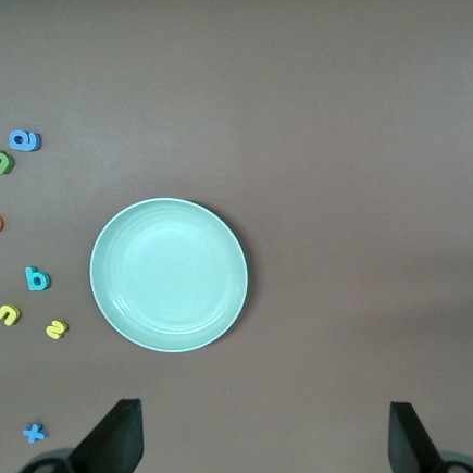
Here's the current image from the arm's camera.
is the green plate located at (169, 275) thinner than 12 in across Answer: Yes
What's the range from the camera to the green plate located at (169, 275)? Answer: 548 mm
